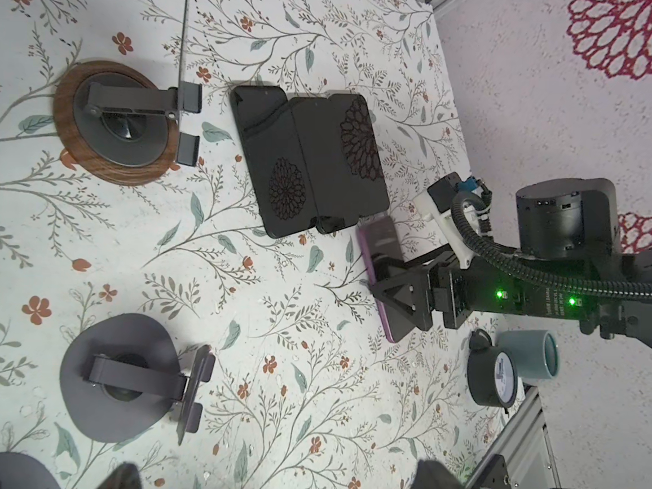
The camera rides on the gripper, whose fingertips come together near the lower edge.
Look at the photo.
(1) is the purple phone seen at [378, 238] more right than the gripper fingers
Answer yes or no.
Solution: Yes
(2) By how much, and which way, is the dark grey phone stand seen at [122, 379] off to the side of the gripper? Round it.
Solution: Left 4 inches
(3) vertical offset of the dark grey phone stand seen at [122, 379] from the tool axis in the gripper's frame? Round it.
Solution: Down 4 inches
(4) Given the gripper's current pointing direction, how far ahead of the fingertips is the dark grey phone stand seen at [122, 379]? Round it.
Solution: 6 inches
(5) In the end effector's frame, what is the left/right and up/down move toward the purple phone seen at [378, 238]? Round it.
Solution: Right 5 inches; down 4 inches
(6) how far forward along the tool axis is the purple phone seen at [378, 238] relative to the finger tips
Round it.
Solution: 15 inches
